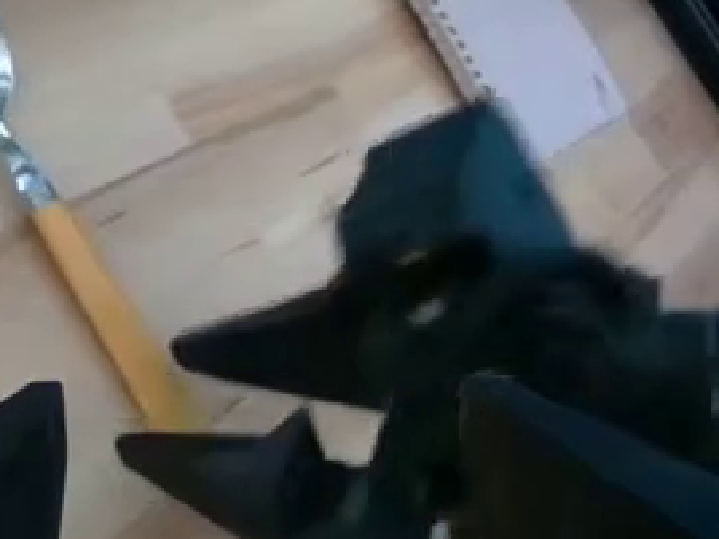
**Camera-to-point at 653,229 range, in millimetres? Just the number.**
547

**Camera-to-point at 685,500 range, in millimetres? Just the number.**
78

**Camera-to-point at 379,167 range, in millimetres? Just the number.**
214

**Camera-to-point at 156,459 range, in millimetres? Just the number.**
255

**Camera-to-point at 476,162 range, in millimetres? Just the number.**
199

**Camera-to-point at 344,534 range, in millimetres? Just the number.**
185

